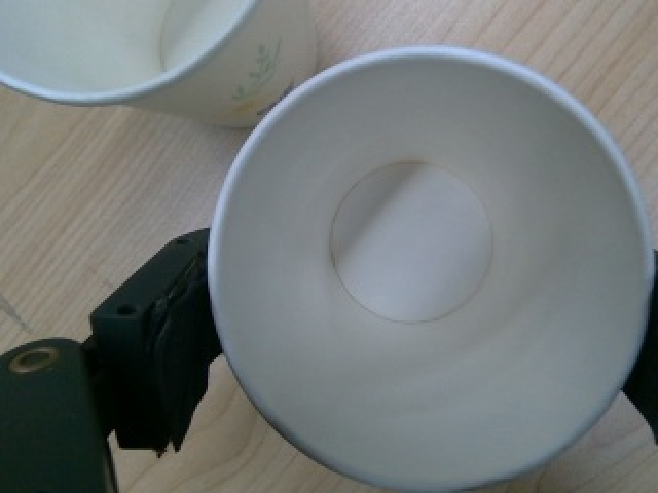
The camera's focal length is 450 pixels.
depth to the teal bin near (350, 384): Teal bin not visible
pixel (652, 77) z distance from camera: 5 in
direct distance the white paper cup near (428, 270)–pixel (282, 364): 3 in
pixel (153, 175) depth estimate: 6 in
